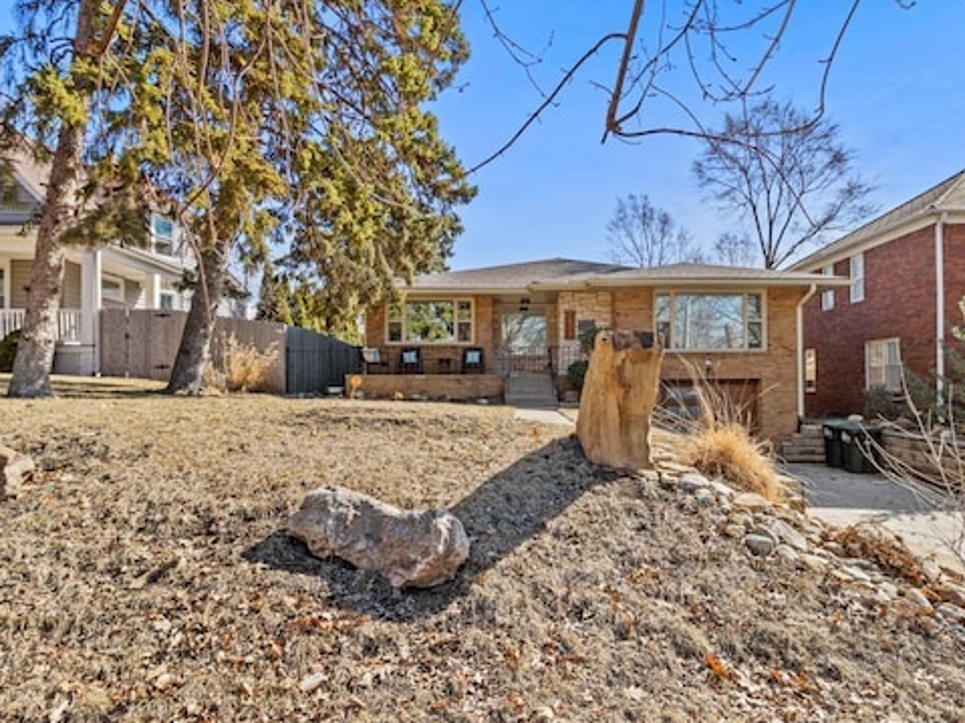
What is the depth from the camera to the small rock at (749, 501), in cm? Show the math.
Opposite edges: (732, 499), (771, 505)
Physical size across the view ≈ 30.9 cm
Size in pixels = √((771 - 732)² + (505 - 499)²) = 39 px
Focal length ≈ 600 px
Distance = focal length × physical size / size in pixels = 600 × 30.9 / 39 = 475.4 cm
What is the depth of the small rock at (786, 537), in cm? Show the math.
Opposite edges: (766, 521), (806, 552)
Physical size across the view ≈ 36.1 cm
Size in pixels = √((806 - 766)² + (552 - 521)²) = 51 px
Distance = focal length × physical size / size in pixels = 600 × 36.1 / 51 = 424.7 cm
